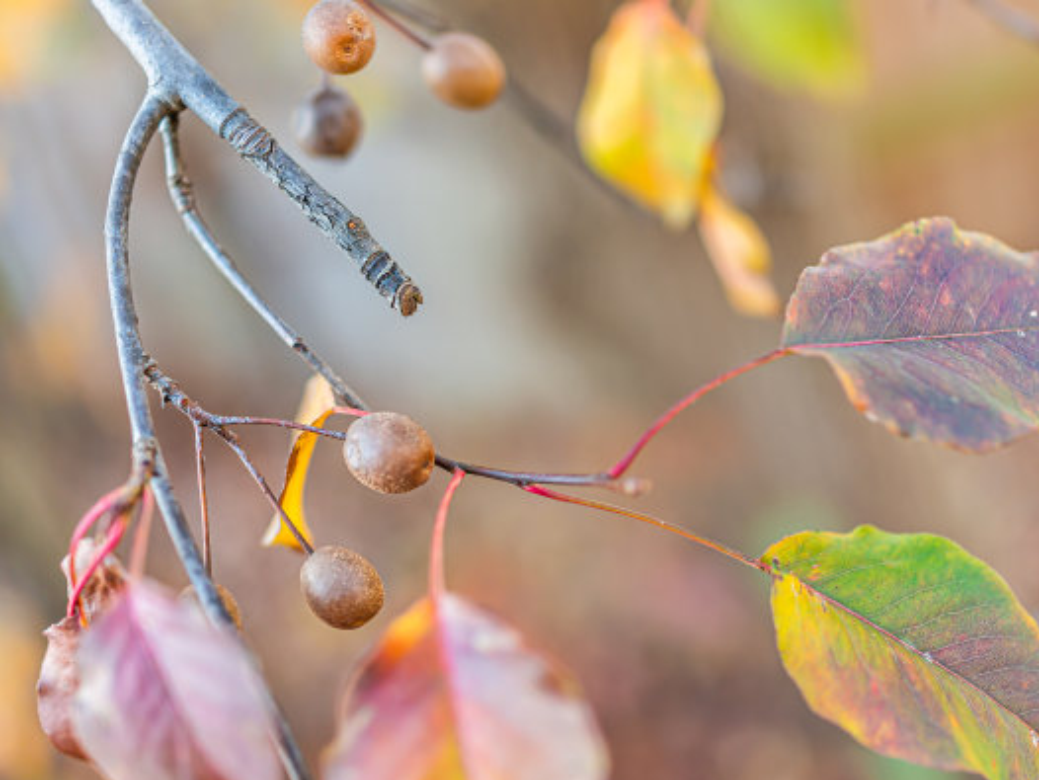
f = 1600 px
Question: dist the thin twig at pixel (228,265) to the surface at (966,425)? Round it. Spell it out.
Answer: ten centimetres

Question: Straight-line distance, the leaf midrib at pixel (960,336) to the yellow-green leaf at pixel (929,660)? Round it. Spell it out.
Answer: four centimetres

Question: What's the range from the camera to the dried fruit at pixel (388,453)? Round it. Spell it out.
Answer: twenty centimetres

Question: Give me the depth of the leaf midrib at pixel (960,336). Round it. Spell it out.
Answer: twenty-two centimetres

